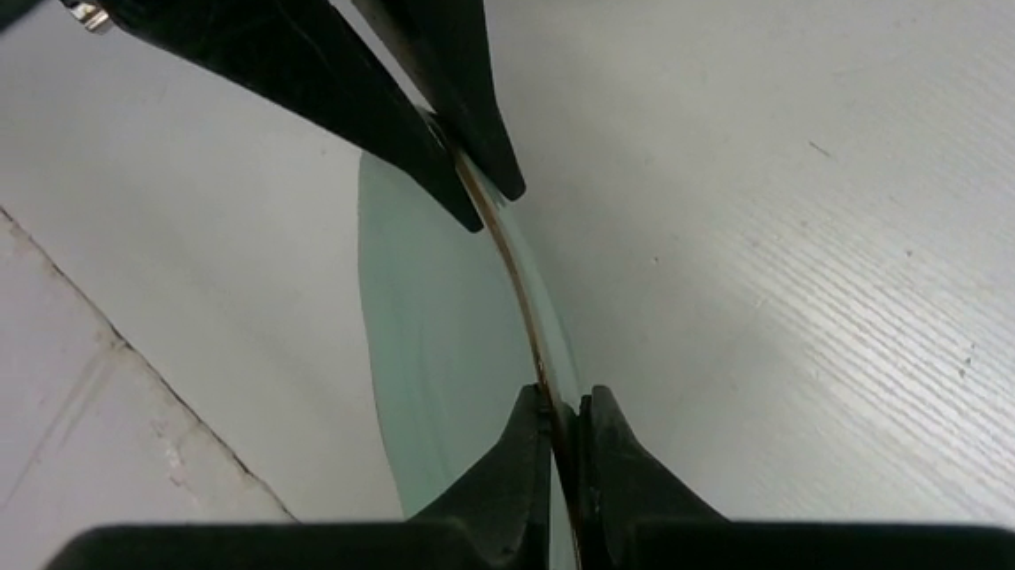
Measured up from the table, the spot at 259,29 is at 7.5 in.
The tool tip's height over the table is 5.3 in.
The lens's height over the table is 10.9 in.
